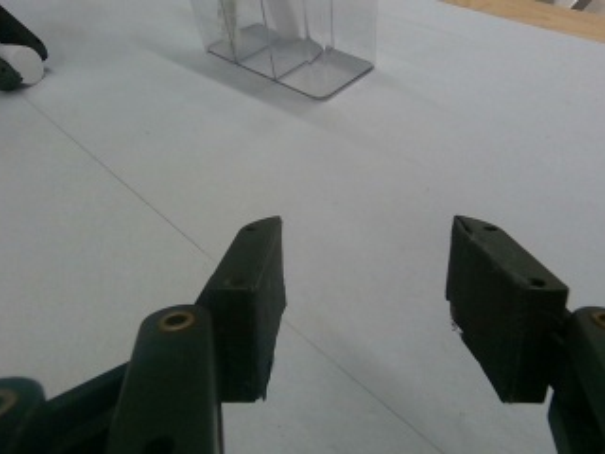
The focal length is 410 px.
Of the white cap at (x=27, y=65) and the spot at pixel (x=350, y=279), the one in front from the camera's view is the spot at pixel (x=350, y=279).
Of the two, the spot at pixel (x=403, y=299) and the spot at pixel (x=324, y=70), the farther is the spot at pixel (x=324, y=70).
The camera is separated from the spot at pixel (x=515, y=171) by 20 centimeters.
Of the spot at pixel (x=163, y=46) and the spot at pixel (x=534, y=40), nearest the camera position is the spot at pixel (x=534, y=40).
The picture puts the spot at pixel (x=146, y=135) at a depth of 26 centimeters.
